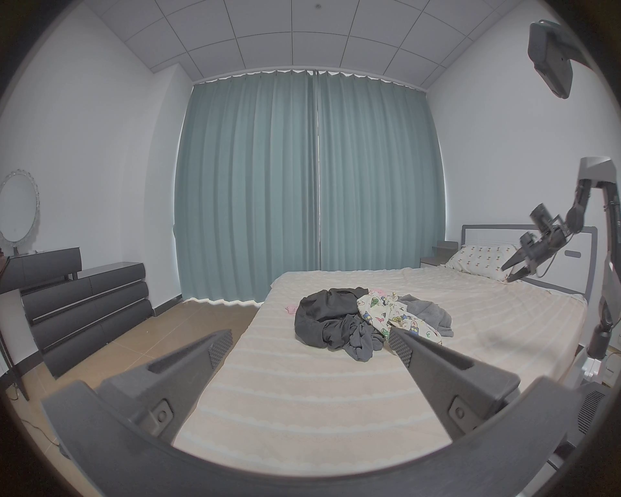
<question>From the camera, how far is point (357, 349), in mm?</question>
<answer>Depth: 440 mm.</answer>
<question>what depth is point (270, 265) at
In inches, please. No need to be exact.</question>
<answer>Roughly 69 in from the viewpoint.</answer>
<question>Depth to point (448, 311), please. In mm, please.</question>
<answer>About 608 mm.</answer>
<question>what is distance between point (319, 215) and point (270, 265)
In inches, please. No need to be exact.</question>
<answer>Somewhere around 29 in.</answer>
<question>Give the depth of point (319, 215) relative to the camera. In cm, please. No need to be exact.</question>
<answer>That's 171 cm.</answer>
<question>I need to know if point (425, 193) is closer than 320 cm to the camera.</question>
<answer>yes</answer>
